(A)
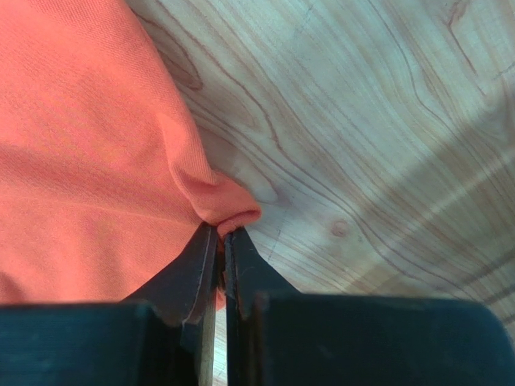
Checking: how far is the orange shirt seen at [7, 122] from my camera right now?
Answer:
Estimated at 4.5 inches.
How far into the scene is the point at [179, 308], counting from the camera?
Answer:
Looks like 2.8 inches.
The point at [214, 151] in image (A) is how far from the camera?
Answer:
Maybe 5.2 inches.
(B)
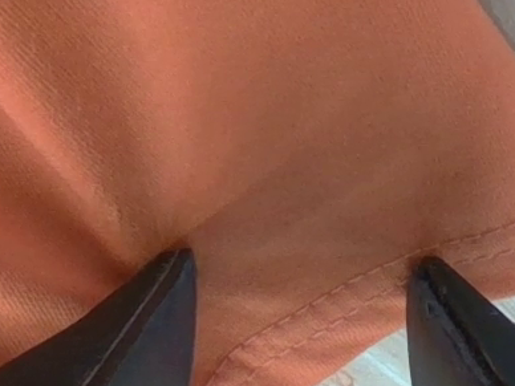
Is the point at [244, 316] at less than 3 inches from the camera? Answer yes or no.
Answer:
No
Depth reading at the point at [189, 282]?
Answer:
Somewhere near 5.7 inches.
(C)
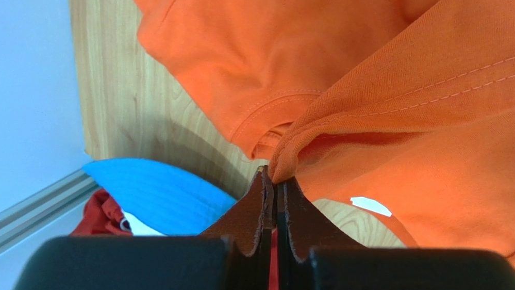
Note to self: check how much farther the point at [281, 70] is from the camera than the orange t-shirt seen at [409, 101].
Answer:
That's about 2.8 inches.
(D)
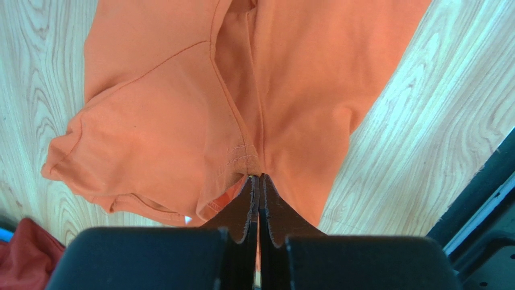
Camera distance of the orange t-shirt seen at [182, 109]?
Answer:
I'd say 8.5 inches.
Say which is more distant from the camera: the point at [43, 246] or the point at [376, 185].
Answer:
I think the point at [43, 246].
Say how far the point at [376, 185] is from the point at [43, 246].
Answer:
Approximately 15.9 inches.
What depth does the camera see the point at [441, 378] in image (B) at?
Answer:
Somewhere near 4.3 inches.
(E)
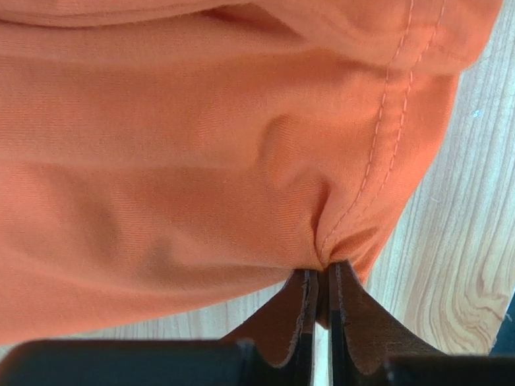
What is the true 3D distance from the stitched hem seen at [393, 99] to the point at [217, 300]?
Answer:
They're about 3.5 inches apart.
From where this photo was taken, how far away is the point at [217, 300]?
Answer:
Looks like 6.0 inches.
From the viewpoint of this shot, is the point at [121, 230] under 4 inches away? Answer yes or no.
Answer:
No
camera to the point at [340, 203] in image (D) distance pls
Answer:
9.4 inches or so.
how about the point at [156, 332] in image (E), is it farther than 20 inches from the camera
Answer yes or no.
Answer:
No
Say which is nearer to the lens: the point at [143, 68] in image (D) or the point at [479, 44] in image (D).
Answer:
Looks like the point at [479, 44] in image (D).
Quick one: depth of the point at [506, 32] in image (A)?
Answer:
Around 4.9 inches.
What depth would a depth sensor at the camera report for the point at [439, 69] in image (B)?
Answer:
5.3 inches or so.
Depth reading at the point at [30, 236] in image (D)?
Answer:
It's 12.5 inches away.
